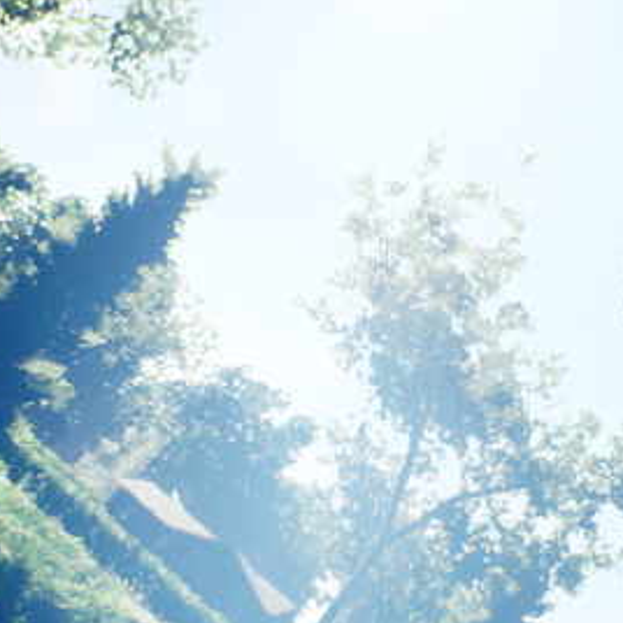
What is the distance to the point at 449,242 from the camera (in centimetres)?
2609

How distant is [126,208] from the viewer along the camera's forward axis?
42901 mm

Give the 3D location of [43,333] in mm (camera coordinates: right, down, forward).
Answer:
(-13852, 1449, 40397)

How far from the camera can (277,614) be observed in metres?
70.0

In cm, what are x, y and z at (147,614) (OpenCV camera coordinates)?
(-794, 1511, 3604)

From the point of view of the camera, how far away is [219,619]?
39405 millimetres

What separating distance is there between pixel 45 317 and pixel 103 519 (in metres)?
12.2

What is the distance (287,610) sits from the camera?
69.3m

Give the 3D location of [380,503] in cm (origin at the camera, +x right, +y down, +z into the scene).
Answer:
(562, 1544, 5736)

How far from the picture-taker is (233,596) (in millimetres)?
68384

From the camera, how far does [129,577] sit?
1599 inches

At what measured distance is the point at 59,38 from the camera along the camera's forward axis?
921 inches

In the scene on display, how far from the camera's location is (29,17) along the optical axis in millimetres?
23535
